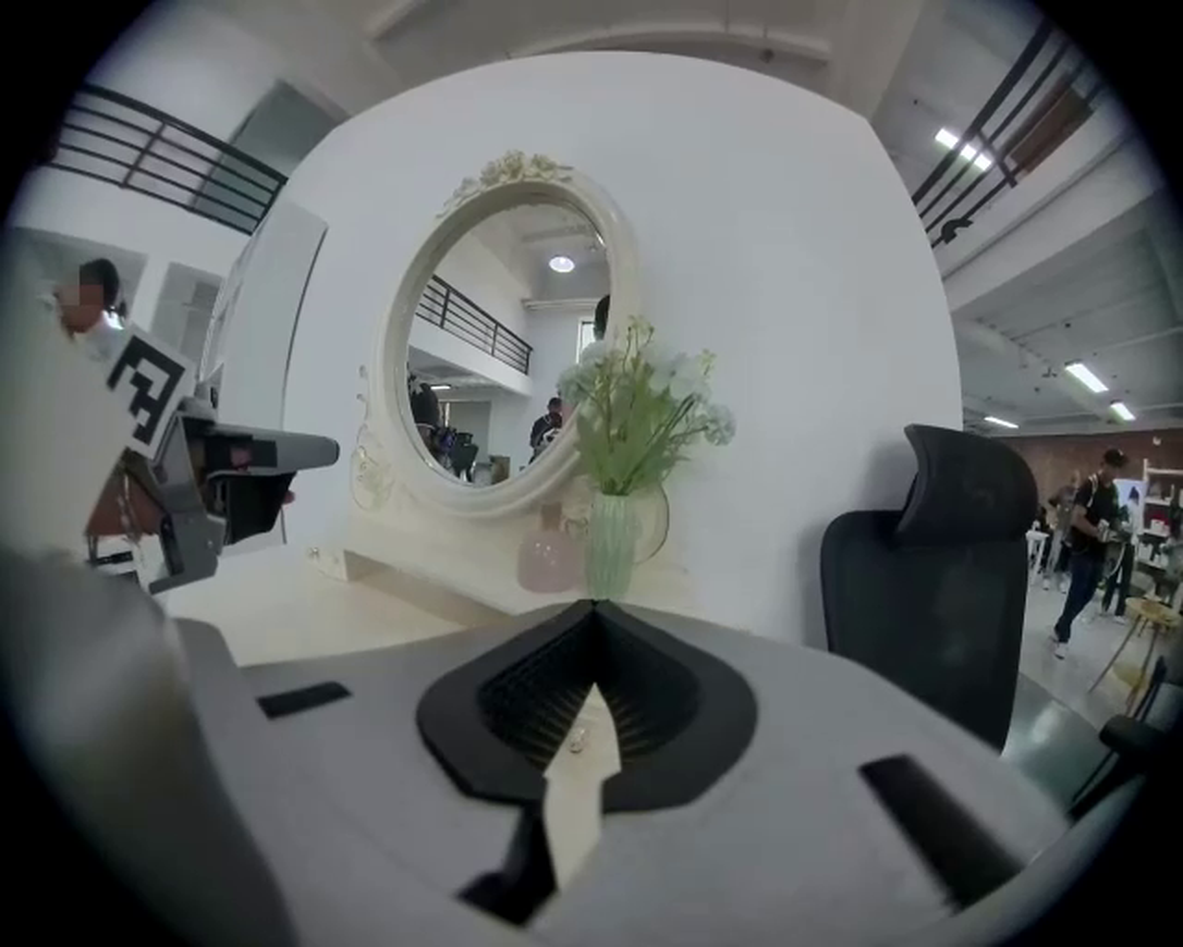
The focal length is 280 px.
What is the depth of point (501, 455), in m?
0.447
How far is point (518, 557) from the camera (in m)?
0.330
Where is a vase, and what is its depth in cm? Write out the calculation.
Position in the image: (614, 528)
Opposite edges: (585, 543), (634, 550)
Size in pixels = √((634 − 585)² + (550 − 543)²) = 49 px
Actual size ≈ 5.2 cm
Distance = focal length × actual size / size in pixels = 280 × 5.2 / 49 = 29.7 cm
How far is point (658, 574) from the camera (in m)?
0.361
